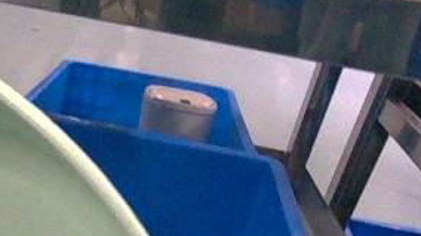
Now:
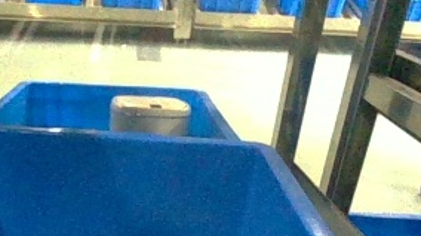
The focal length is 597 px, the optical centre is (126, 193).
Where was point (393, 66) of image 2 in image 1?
[410, 94]
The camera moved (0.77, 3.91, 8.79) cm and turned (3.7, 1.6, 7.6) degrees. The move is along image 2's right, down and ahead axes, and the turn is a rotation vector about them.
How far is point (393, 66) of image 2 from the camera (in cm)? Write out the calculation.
In image 1: (410, 94)
Lens distortion: small
Corrected for the turn = (410, 94) rotated by (-3.7, -1.6, -7.6) degrees = (374, 99)
Shift in y = 99 - 66 = 33 px
Pixels from centre = 99 - 193 = -94 px
Depth = (focal length · move down - pixels from centre · move ahead) / shift = (597 · 3.91 - (-94) · 8.79) / 33 = (2334.27 - (-826.26)) / 33 = 3160.53 / 33 = 95.8 cm
